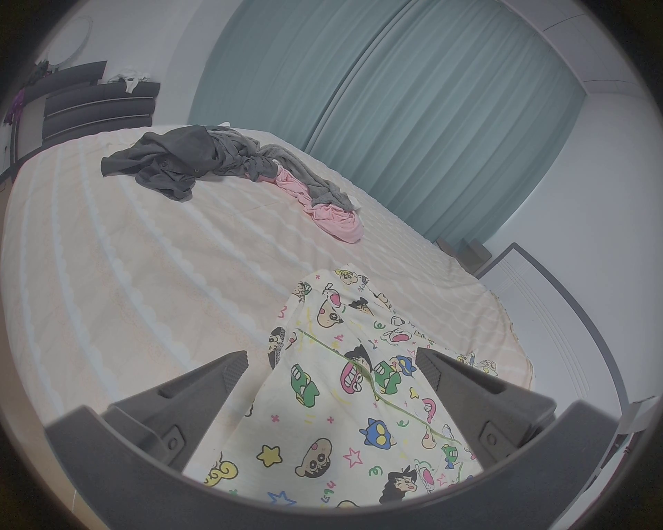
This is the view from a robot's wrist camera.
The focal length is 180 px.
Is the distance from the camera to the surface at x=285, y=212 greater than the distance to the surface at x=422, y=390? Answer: Yes.
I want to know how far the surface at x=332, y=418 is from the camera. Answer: 16.1 cm.
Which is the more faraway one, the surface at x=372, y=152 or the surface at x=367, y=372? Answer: The surface at x=372, y=152.
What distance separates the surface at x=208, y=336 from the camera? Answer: 16.4 cm.
